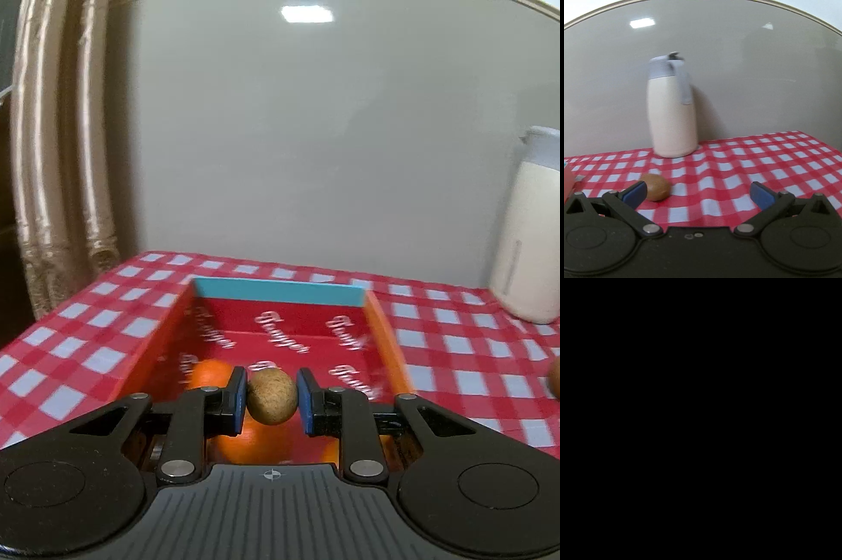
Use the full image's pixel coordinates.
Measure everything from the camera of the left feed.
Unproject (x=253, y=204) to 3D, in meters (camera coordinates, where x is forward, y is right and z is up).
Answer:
(0.513, -0.042, 0.122)

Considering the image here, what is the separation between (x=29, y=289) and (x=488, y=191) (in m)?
0.821

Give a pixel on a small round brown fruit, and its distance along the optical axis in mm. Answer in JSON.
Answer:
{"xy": [272, 402], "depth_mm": 117}

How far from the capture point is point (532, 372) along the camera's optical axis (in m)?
0.246

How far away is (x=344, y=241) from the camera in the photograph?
1.639ft

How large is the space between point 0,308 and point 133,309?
442mm

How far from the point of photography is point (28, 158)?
0.400 meters

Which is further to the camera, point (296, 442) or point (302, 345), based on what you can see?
point (302, 345)

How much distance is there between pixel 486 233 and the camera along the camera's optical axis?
434 millimetres

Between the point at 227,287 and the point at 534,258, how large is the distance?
1.224ft

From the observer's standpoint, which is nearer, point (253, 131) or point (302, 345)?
point (302, 345)

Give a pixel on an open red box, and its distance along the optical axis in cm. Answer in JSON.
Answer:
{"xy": [386, 341], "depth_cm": 21.9}

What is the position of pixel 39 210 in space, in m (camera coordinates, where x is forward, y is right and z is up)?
(0.429, -0.409, 0.126)

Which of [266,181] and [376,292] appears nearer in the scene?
[376,292]

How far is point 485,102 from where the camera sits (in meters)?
0.360

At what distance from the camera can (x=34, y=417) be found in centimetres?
17.8

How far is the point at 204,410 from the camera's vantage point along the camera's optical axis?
8.7cm

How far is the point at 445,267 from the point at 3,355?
0.614 m

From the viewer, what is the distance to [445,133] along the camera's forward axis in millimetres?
400
